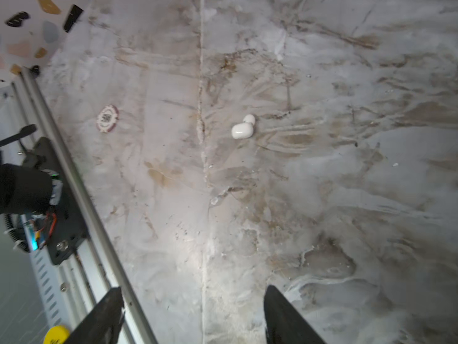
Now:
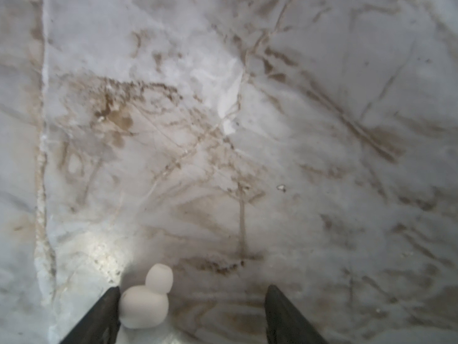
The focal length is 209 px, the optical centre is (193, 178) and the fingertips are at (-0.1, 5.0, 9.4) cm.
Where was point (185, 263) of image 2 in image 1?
[260, 117]
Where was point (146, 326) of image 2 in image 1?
[243, 137]
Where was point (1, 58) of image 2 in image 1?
[185, 58]
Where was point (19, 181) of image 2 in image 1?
[191, 99]
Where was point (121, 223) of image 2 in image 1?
[231, 106]
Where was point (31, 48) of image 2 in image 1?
[196, 51]
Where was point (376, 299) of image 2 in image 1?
[370, 117]
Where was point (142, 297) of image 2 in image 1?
[242, 126]
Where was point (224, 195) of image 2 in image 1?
[278, 85]
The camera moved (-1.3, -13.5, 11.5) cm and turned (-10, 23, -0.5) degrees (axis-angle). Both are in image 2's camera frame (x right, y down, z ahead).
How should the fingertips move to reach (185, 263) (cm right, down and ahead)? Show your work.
In image 1: (260, 117)
Lens distortion: small
Without the rotation = (260, 117) rotated by (10, -23, 0.5) degrees = (176, 79)
Parallax in y = 79 − 263 = -184 px
Pixels from centre = 79 − 178 = -99 px
Depth = (focal length × move down − pixels from centre × move ahead) / parallax = (209 × (-13.5) − (-99) × 11.5) / (-184) = (-2821.5 − (-1138.5)) / (-184) = -1683 / (-184) = 9.1 cm
Right of the camera ≈ -0.4 cm
Down from the camera ≈ 3.5 cm
From the fingertips = (right, down, depth) − fingertips = (-0.4, 3.5, 9.1) − (-0.1, 5.0, 9.4) = (-0.3, -1.5, -0.3) cm
Would closing now pinch that exact spot? maybe
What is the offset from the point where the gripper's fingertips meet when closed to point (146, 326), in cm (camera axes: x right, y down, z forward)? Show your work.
In image 1: (243, 137)
Lens distortion: small
Without the rotation = (243, 137) rotated by (10, -23, 0.5) degrees = (159, 98)
Parallax in y = 98 − 326 = -228 px
Pixels from centre = 98 − 178 = -80 px
Depth = (focal length × move down − pixels from centre × move ahead) / parallax = (209 × (-13.5) − (-80) × 11.5) / (-228) = (-2821.5 − (-920)) / (-228) = -1901.5 / (-228) = 8.3 cm
Right of the camera ≈ -1.9 cm
Down from the camera ≈ 5.5 cm
From the fingertips = (right, down, depth) − fingertips = (-1.9, 5.5, 8.3) − (-0.1, 5.0, 9.4) = (-1.8, 0.5, -1.1) cm
Would closing now pinch that exact spot? yes
